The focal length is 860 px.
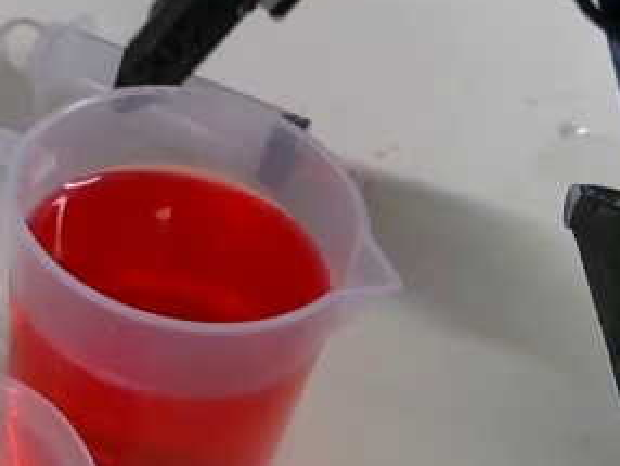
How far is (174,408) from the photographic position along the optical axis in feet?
0.664

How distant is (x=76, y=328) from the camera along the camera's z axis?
188 mm

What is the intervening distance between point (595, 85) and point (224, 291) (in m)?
0.352

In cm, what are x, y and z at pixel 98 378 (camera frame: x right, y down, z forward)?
(-4.9, 3.4, 19.6)

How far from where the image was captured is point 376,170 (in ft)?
1.324

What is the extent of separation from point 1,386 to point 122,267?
0.073 meters

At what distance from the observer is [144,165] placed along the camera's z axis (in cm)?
25.1

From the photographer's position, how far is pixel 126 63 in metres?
0.324

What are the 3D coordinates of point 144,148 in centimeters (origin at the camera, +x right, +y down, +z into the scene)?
(-4.9, -2.5, 24.9)

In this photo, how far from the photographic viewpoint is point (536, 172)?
0.441 m

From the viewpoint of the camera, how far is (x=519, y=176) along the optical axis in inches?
17.07

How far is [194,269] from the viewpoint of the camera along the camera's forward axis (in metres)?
0.255

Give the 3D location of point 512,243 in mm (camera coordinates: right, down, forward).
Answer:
(88, 4, 390)

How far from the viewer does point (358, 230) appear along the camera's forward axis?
22.1cm

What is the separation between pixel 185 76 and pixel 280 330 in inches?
6.26
